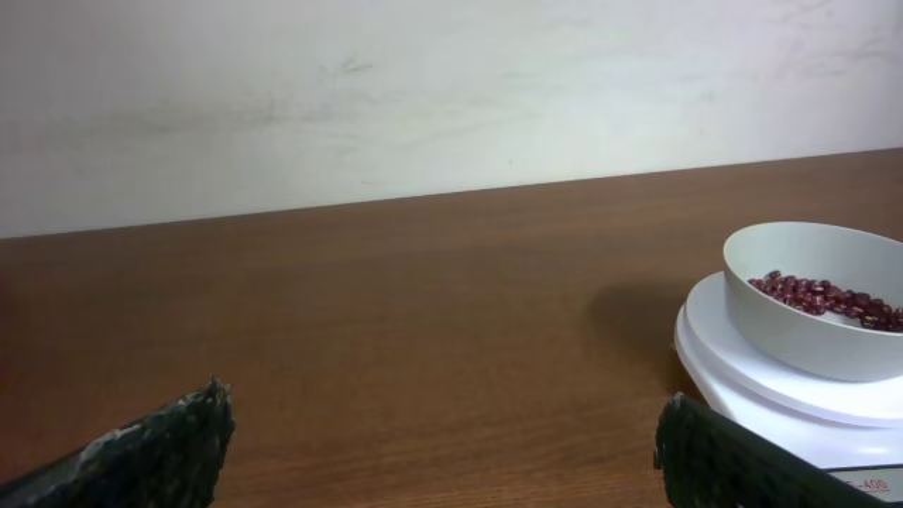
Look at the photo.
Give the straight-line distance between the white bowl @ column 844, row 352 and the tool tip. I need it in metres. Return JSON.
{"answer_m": 0.251}
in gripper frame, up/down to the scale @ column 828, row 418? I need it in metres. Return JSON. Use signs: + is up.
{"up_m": -0.117}
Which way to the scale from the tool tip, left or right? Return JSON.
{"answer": "right"}
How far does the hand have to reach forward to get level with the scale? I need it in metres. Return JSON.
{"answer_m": 0.113}
